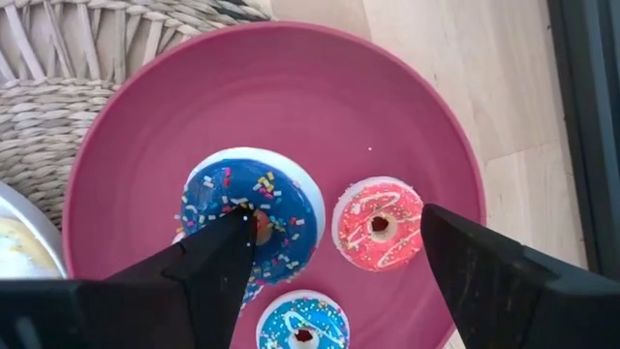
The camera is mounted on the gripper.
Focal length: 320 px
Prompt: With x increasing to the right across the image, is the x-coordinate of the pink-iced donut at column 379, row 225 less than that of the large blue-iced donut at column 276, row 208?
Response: no

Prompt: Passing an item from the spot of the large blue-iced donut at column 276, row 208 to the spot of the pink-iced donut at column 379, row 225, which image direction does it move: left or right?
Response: right

